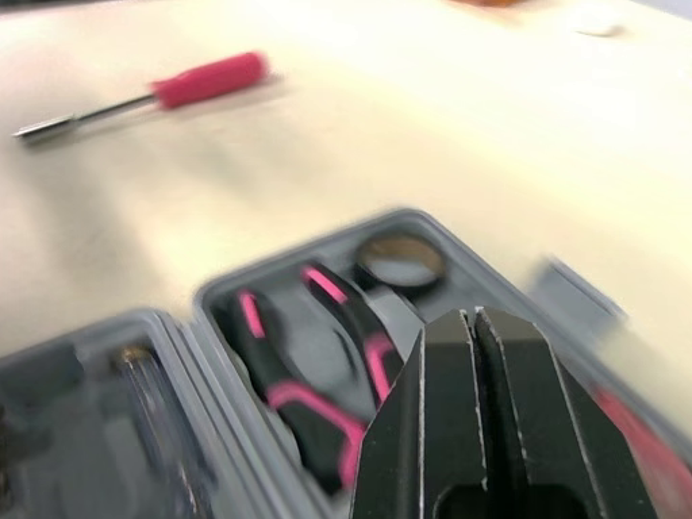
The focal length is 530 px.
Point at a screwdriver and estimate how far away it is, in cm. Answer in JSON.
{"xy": [237, 72], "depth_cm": 40.0}
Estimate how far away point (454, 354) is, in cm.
7.4
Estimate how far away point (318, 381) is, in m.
0.196
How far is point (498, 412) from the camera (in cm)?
6.7
